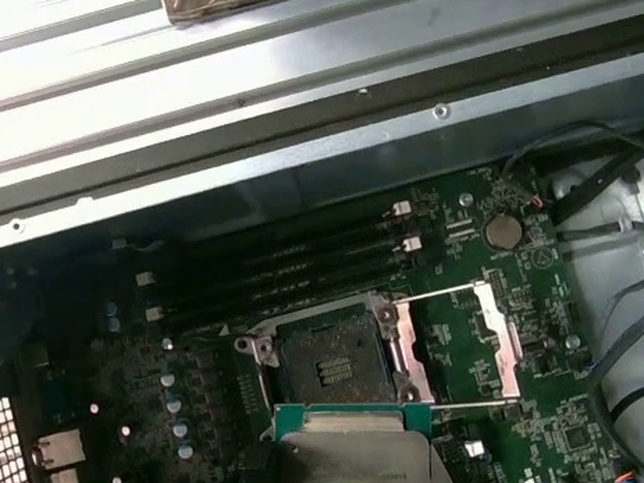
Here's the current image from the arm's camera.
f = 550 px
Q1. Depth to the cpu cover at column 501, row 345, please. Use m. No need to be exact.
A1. Looks like 0.31 m.

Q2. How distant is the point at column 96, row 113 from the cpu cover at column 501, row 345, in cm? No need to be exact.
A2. It's about 29 cm.

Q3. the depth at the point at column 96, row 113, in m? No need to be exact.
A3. The point at column 96, row 113 sits about 0.36 m away.

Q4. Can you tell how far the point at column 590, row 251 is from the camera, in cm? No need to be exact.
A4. 33 cm or so.

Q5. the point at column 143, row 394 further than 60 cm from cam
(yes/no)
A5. No.

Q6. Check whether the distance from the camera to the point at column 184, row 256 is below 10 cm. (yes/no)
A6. No.

